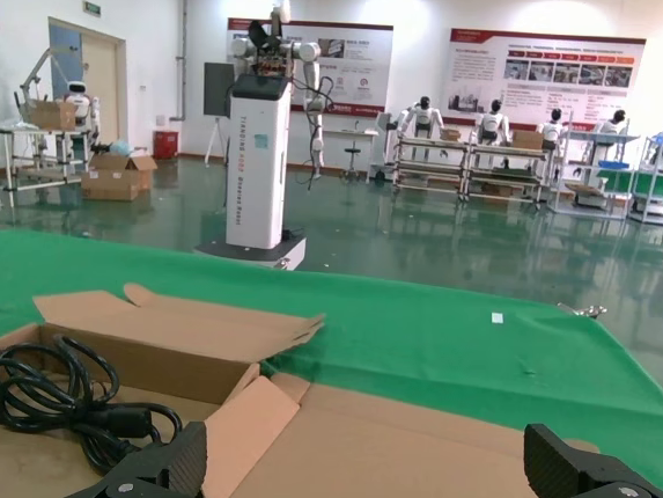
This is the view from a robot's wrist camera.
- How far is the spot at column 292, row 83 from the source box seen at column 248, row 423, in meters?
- Approximately 2.44 m.
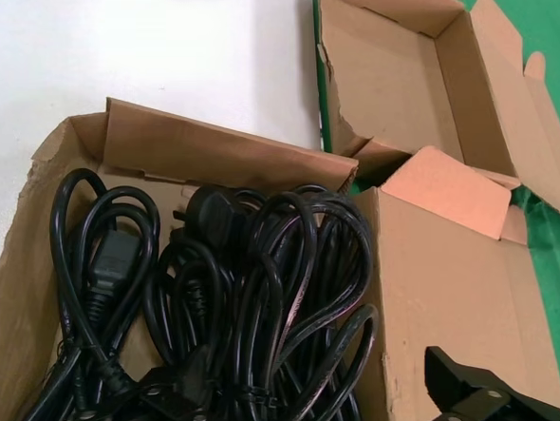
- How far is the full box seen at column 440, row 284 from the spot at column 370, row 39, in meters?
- Approximately 0.28 m.
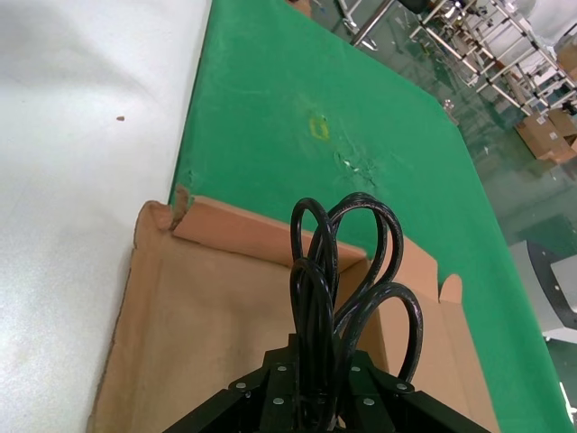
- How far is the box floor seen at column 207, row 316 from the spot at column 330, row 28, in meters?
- Approximately 2.73 m.
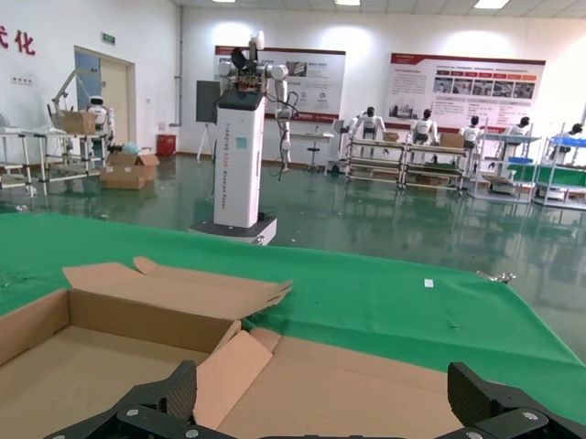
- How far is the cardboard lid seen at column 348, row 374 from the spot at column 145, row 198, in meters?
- Approximately 4.38 m.
